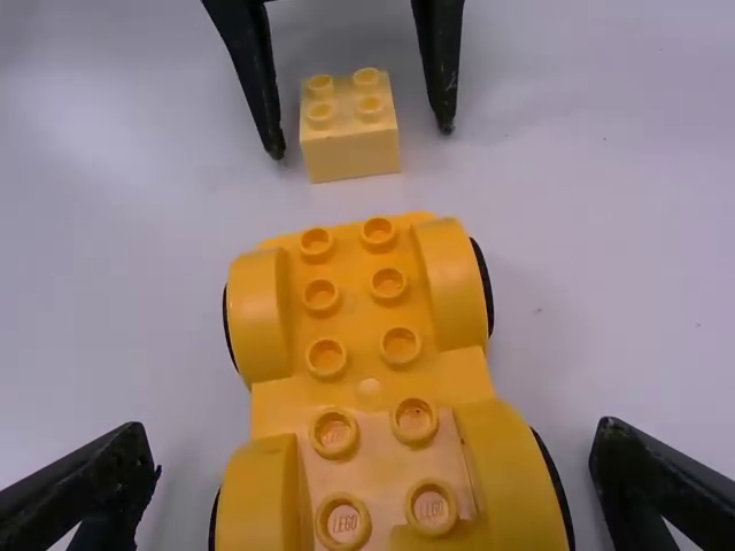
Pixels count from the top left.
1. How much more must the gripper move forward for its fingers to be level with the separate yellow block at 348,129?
8.1 cm
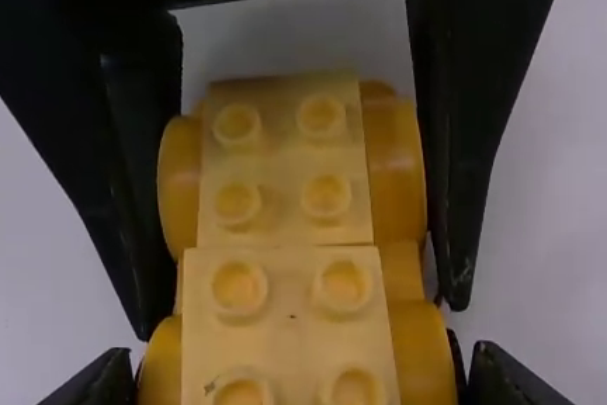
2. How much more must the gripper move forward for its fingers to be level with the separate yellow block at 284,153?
2.6 cm
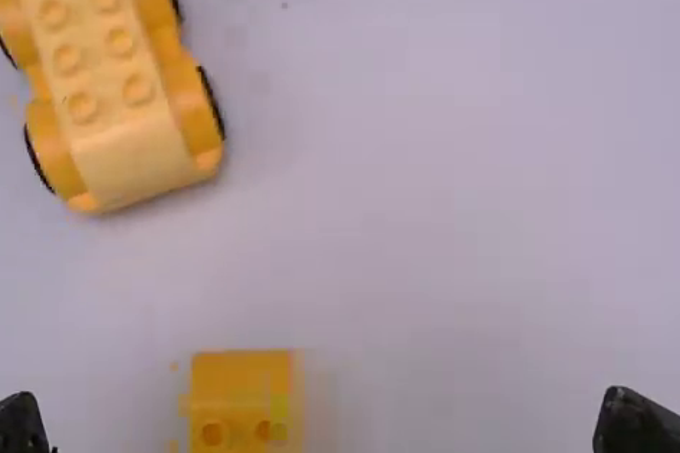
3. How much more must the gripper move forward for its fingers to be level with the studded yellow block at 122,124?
8.9 cm
